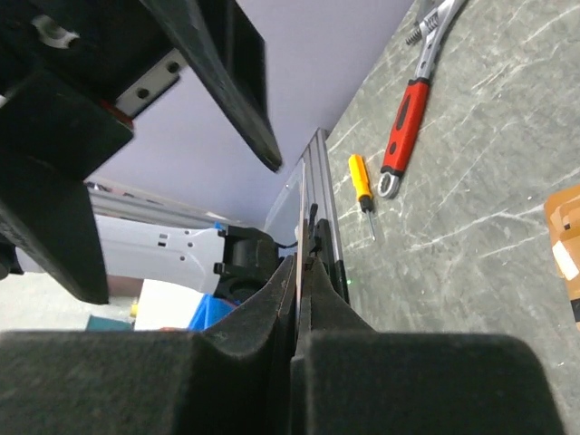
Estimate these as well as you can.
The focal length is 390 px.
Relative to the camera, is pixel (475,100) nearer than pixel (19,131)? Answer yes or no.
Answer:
no
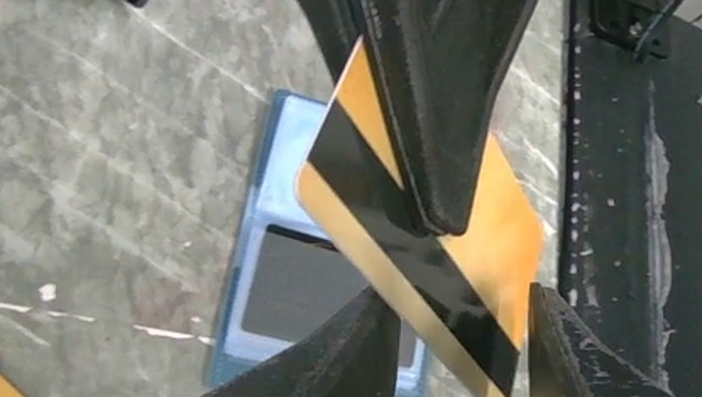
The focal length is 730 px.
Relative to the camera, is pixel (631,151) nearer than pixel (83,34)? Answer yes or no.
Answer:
no
